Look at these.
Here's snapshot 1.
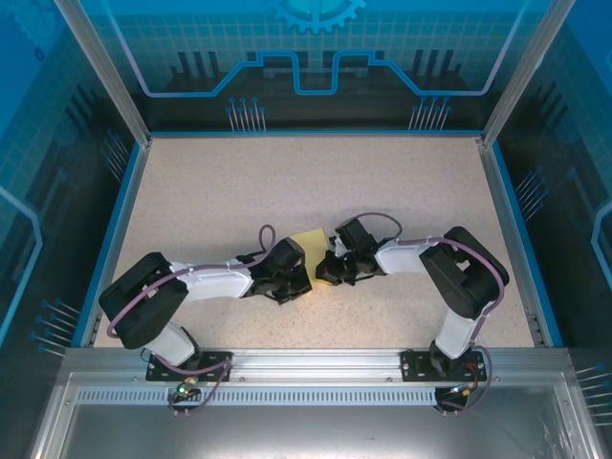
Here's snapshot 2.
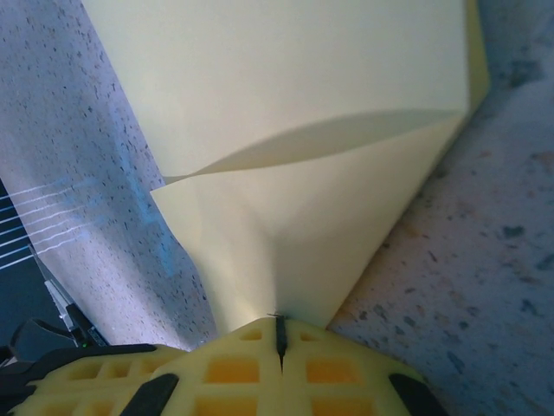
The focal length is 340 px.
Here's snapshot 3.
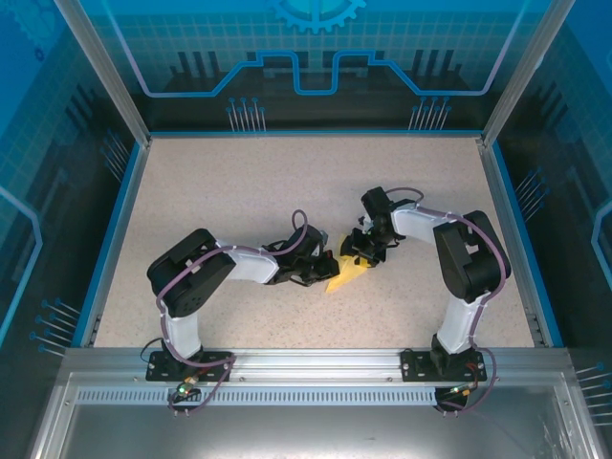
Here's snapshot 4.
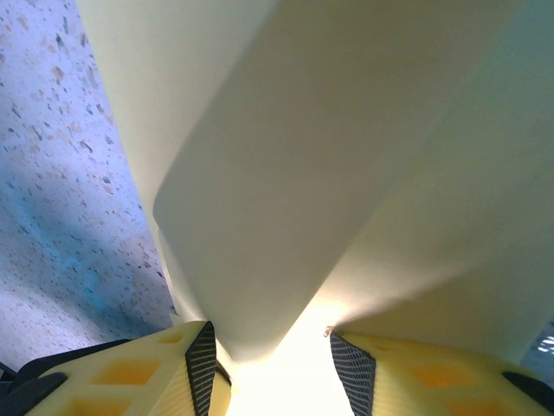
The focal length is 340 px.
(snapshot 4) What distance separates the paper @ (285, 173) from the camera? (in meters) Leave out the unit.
0.068
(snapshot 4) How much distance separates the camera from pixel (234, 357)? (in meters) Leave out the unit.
0.122
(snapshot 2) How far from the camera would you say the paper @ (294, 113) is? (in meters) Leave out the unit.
0.063
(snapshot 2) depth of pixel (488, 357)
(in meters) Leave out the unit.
0.055
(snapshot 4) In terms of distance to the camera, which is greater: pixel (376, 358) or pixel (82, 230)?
pixel (82, 230)
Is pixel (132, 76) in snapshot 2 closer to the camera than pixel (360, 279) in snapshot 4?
No
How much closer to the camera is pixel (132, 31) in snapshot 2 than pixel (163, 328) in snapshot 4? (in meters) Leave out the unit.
0.047
